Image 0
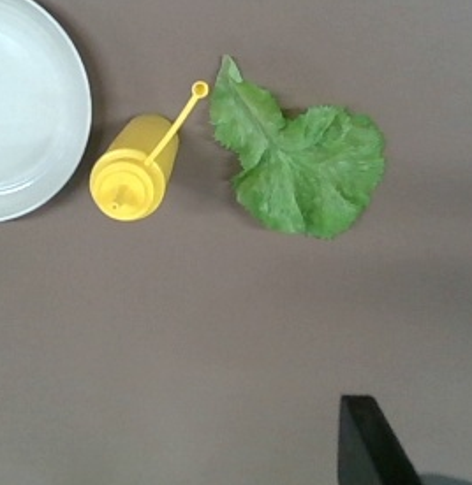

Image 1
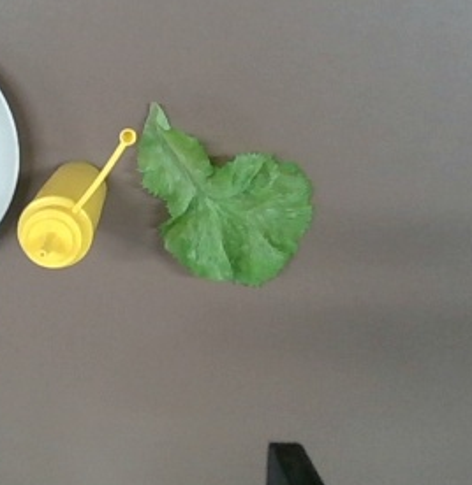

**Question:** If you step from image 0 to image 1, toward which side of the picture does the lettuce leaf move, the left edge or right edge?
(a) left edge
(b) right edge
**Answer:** a

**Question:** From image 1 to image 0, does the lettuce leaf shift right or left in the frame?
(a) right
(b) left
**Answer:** a

